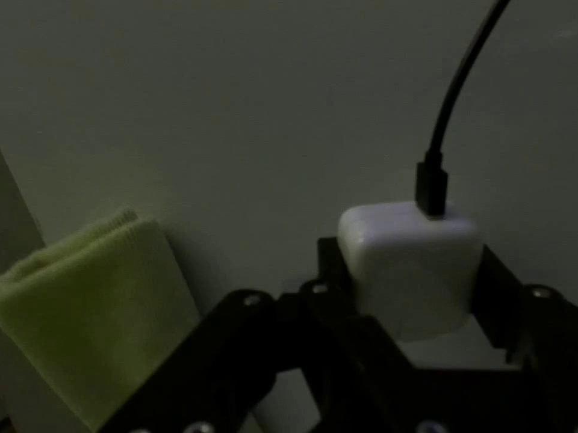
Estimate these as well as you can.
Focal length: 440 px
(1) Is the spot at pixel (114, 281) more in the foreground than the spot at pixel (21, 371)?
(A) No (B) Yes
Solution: (B) Yes
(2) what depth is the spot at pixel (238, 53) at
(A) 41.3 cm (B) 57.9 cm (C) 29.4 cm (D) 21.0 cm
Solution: (D) 21.0 cm
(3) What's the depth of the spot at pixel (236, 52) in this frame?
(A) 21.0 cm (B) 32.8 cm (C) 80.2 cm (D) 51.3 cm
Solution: (A) 21.0 cm
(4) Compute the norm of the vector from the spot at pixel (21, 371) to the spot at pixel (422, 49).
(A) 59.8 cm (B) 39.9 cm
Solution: (B) 39.9 cm
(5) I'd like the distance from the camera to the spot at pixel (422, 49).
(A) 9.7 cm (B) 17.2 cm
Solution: (B) 17.2 cm
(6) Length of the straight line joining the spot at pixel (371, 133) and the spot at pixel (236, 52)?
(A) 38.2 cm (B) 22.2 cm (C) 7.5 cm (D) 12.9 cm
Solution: (C) 7.5 cm
